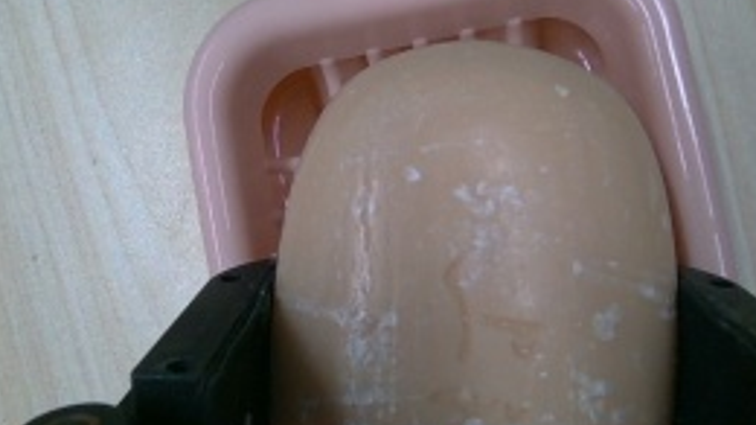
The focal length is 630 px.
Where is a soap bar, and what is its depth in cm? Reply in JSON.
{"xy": [475, 321], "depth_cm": 7.0}
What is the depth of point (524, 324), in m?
0.069
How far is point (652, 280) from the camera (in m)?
0.077
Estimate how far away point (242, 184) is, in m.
0.108
